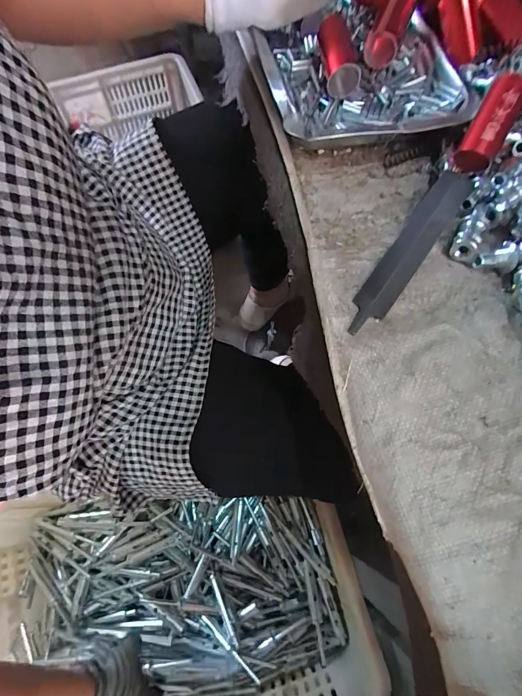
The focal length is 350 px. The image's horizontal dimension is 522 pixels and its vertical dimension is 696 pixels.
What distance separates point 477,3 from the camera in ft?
1.14

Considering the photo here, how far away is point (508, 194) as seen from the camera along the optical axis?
0.28m

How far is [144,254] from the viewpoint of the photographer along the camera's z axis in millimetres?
318

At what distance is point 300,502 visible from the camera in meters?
0.60

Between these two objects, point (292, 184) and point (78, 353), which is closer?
point (78, 353)

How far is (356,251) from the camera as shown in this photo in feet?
0.96

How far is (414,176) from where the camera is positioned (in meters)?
0.33

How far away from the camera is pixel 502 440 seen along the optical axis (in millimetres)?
235

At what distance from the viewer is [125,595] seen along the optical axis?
1.835 ft

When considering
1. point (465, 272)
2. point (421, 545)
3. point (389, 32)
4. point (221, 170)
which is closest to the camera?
point (421, 545)

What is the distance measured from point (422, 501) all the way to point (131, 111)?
1127 mm

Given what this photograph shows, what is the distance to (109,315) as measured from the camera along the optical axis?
26.2 cm

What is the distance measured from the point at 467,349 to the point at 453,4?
318 mm

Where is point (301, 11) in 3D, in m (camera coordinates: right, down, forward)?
(0.036, -0.303, 0.336)

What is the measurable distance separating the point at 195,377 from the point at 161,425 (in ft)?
0.20

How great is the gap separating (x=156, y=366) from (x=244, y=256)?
35.8 centimetres

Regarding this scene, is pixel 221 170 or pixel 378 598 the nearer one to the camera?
pixel 378 598

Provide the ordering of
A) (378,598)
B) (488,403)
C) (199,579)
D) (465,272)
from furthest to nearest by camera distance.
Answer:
(199,579) > (378,598) > (465,272) > (488,403)

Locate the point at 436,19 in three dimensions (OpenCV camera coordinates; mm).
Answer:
(166, -311, 357)

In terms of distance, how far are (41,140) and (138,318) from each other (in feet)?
0.46

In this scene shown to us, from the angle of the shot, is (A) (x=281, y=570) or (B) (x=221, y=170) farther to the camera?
(A) (x=281, y=570)

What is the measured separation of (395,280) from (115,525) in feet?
1.88

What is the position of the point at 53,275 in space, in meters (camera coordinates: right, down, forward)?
(-0.121, -0.041, 0.205)
